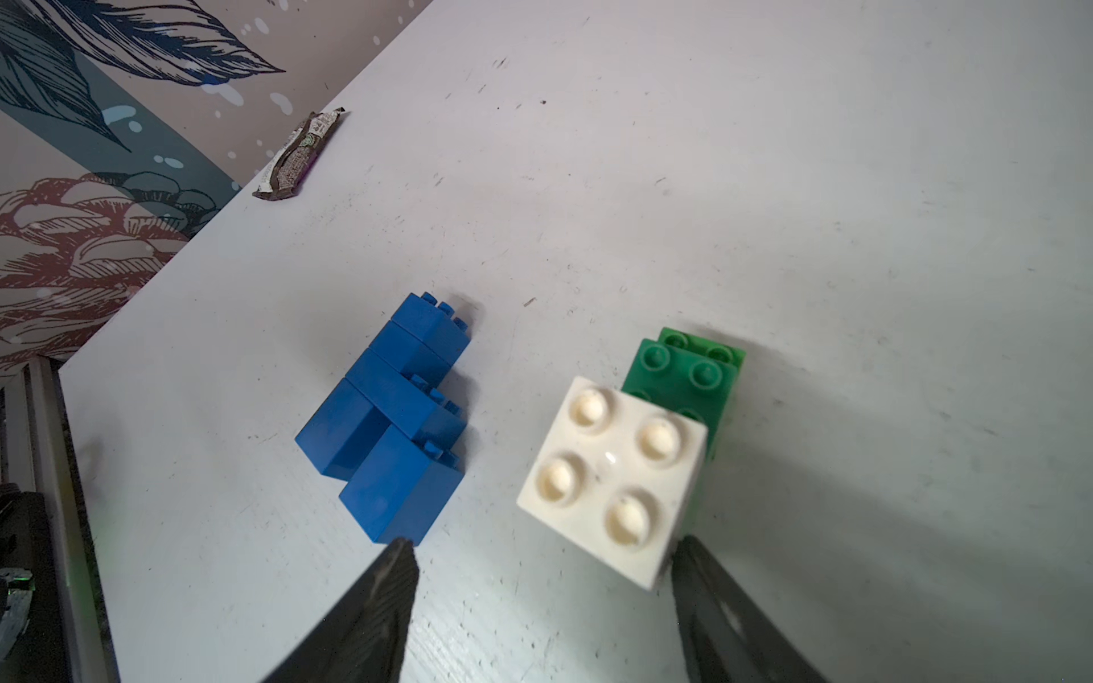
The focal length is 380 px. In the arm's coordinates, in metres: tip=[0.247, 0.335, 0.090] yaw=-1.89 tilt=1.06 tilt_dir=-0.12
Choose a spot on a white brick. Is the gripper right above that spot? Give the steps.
White brick: pixel (615, 473)
Going straight down, the gripper lands at: (608, 573)
Error right in the picture ≈ 0.021 m
Error up in the picture ≈ 0.013 m
Picture right, in the arm's axes = (cos(yaw), sin(yaw)) = (cos(-1.89), sin(-1.89)) = (-0.314, -0.949)
Picture up, in the arm's axes = (-sin(yaw), cos(yaw)) = (0.949, -0.314)
Move = error right * picture right + error up * picture up = 0.021 * (-0.314, -0.949) + 0.013 * (0.949, -0.314) = (0.006, -0.024) m
Goal = tip + move = (0.247, 0.335) + (0.006, -0.024) = (0.253, 0.311) m
Length of the move = sqrt(0.006^2 + (-0.024)^2) = 0.025 m
Lined up (within 0.02 m)? 0.025 >= 0.02, so no
